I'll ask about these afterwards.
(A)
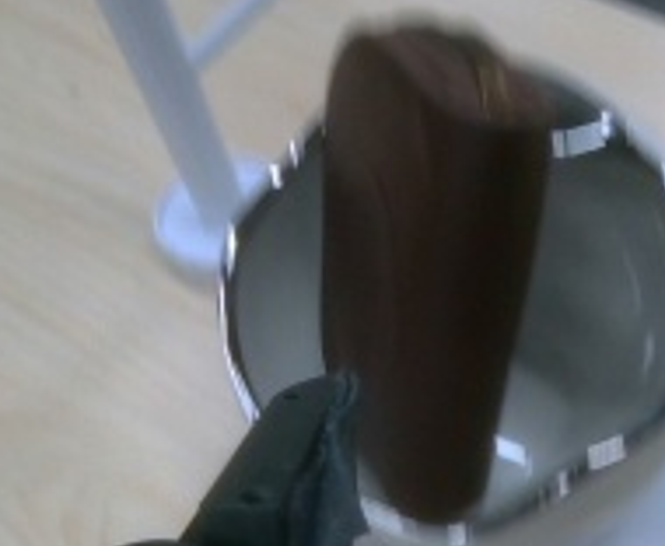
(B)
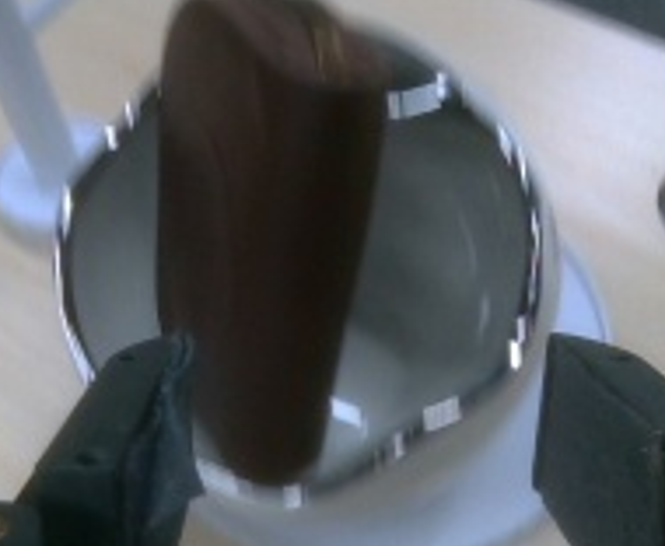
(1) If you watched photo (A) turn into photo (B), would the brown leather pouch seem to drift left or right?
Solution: left
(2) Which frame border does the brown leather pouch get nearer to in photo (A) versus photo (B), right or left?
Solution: right
